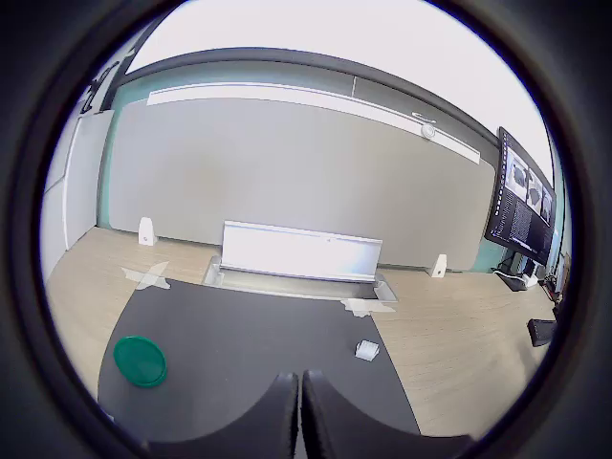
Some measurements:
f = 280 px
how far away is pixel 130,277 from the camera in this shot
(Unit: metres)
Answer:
0.364 metres
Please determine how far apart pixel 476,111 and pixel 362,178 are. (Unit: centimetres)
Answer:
41.9 centimetres
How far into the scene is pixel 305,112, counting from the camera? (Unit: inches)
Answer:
17.5 inches
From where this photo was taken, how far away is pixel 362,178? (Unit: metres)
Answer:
0.506 metres
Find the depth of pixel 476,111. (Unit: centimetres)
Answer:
47.0 centimetres
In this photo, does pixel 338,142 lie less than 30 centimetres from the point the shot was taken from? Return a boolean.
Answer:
false
